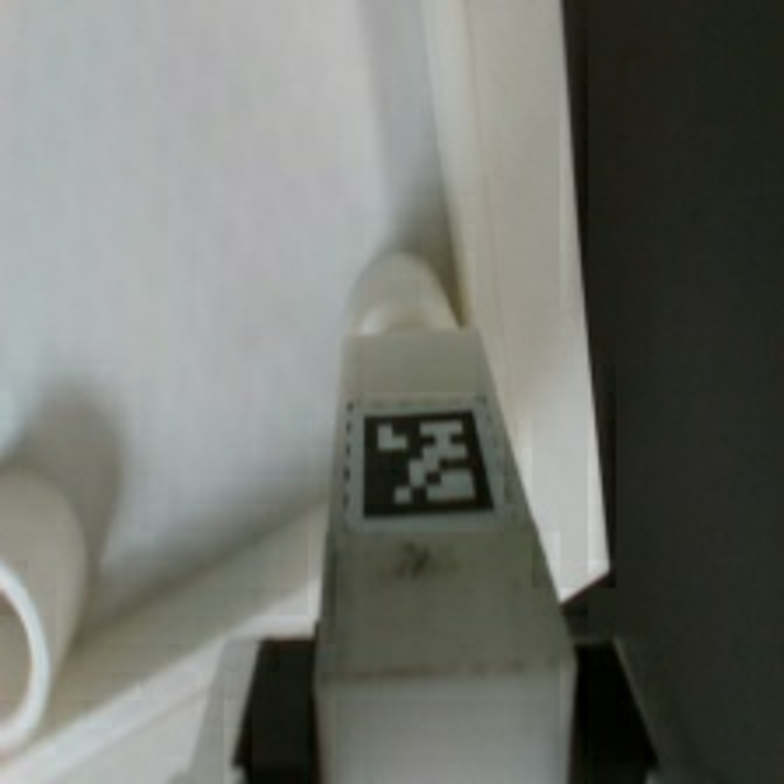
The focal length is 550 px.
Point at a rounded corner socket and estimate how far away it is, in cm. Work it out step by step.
Location: (404, 299)
Edges: (353, 296), (443, 290)
Span in the image = √((443 - 353)² + (296 - 290)²) = 90 px
Physical span ≈ 2.4 cm
Distance from the camera = focal length × physical span / span in the image = 550 × 2.4 / 90 = 14.7 cm
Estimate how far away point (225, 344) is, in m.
0.16
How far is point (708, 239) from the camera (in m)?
0.17
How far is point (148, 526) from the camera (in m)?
0.17
